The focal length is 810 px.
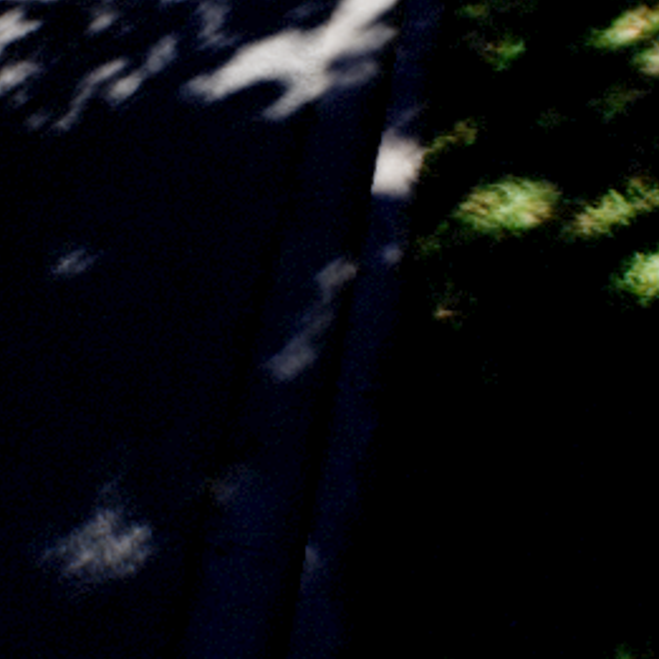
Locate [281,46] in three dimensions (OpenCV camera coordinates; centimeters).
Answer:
(-22, -128, 350)

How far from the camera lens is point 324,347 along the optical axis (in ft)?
9.00

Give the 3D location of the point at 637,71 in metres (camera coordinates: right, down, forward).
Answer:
(1.03, -0.90, 2.86)

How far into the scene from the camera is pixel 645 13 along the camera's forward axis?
298cm

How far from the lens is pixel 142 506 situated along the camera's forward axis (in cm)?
260

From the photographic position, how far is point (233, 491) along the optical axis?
101 inches

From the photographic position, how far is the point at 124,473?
2667 millimetres

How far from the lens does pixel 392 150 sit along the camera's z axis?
9.60 feet

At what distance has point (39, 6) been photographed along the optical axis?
161 inches

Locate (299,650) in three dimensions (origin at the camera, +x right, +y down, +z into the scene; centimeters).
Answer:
(-10, 78, 222)

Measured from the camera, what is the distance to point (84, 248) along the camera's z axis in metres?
3.17

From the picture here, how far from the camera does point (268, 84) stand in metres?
3.40
